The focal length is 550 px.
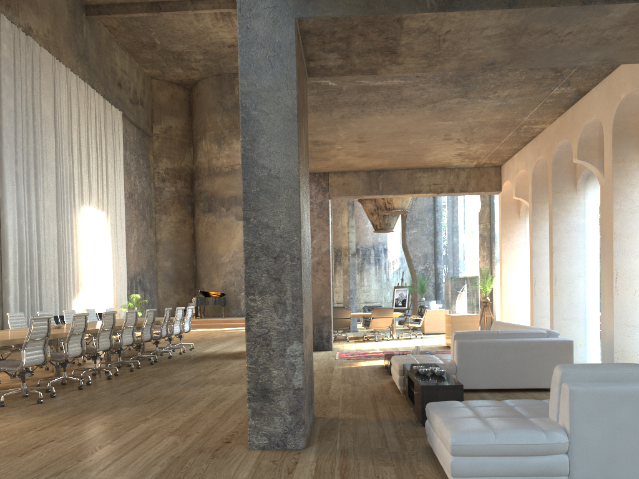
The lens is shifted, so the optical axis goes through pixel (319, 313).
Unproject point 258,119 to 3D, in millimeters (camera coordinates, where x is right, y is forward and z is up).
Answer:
(-461, 4157, 1473)

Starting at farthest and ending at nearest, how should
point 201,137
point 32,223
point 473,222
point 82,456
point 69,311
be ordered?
point 473,222
point 201,137
point 32,223
point 69,311
point 82,456

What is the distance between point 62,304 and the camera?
663 inches

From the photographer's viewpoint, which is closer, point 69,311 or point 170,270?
point 69,311

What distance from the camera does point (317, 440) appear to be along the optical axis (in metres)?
4.47

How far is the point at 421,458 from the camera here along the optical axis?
3.90 m

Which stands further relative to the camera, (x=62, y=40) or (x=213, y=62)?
(x=213, y=62)

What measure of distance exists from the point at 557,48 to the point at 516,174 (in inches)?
241

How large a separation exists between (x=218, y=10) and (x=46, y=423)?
17978 millimetres

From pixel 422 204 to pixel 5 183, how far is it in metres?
12.1

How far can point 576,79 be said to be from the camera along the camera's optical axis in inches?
273

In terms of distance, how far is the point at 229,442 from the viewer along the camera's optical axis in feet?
14.6

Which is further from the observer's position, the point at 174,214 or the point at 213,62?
the point at 174,214

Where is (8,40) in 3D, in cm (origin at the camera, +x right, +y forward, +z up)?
(-818, 1442, 717)

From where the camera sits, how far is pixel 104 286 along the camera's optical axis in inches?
780

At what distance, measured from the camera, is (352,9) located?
161 inches

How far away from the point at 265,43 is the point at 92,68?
18528 mm

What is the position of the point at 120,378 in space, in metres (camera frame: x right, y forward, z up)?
(-3.00, 8.28, -0.99)

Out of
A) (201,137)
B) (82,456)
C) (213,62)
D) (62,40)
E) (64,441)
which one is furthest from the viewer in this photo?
(201,137)

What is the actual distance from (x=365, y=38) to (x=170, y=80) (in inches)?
958

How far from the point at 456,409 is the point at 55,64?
17.8m

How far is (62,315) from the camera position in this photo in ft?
50.8

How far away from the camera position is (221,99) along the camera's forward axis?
83.0 ft
